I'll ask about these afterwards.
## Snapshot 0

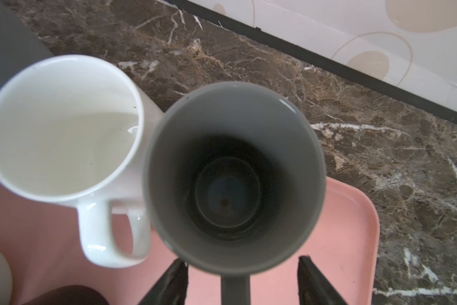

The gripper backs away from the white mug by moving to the right.
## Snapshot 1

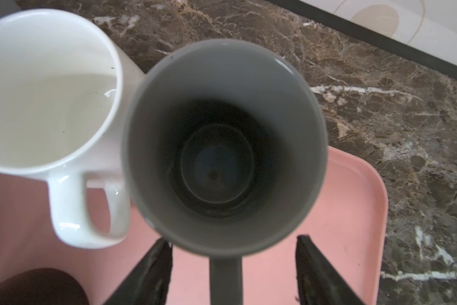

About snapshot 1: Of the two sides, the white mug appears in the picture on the left.
